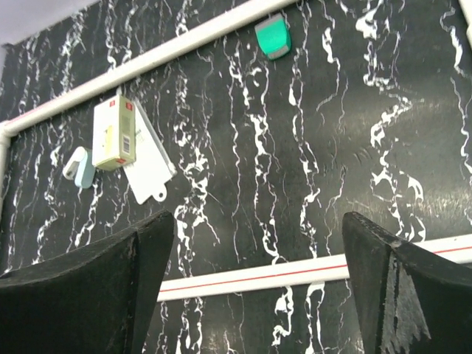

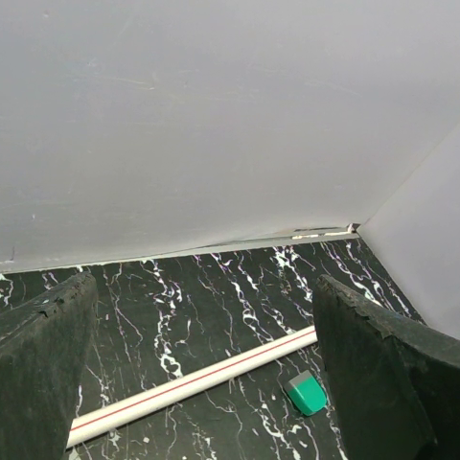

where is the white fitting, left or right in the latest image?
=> left
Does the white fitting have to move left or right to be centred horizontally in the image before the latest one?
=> right
